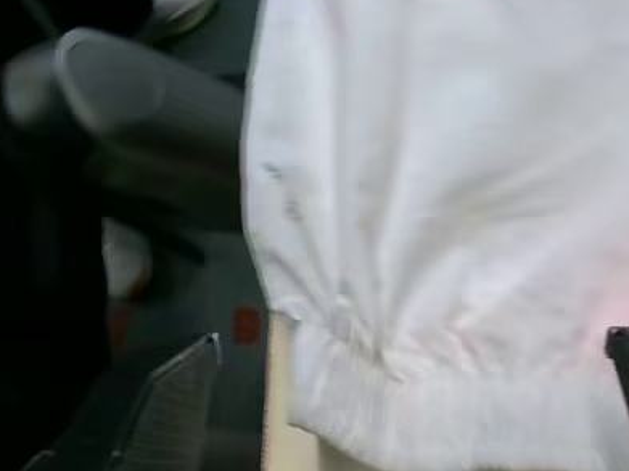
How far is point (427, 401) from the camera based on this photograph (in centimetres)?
12.6

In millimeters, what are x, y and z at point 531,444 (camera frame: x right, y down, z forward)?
(40, 39, 113)

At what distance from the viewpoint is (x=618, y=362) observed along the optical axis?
0.315 feet

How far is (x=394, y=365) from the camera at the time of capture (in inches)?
5.11

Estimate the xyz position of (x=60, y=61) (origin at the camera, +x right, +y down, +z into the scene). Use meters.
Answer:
(-0.138, -0.094, 0.360)

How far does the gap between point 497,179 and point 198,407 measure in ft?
0.280

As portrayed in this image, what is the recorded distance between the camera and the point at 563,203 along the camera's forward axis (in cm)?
13.4

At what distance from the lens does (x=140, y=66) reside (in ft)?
1.266

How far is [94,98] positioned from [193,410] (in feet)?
0.997

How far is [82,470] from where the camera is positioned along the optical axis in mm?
63

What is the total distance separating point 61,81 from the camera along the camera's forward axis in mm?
356

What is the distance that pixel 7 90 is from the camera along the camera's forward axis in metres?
0.367

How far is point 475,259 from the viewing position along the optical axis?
144 mm

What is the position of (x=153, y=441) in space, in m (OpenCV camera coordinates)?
(-0.019, 0.024, 0.073)
